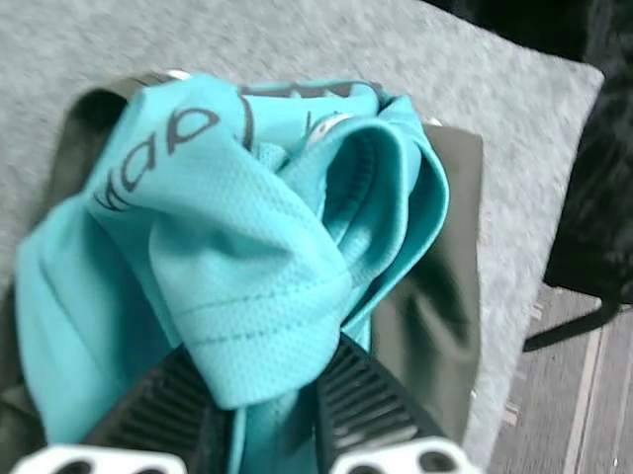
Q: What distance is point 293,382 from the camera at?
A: 3.8 in
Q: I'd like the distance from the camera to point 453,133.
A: 8.6 in
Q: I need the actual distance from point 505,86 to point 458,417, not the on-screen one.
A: 7.9 in
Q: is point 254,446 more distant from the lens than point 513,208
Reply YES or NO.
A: NO
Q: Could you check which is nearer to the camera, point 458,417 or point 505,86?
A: Point 458,417
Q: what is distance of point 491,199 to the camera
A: 9.9 in
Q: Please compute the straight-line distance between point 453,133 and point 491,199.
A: 2.1 in
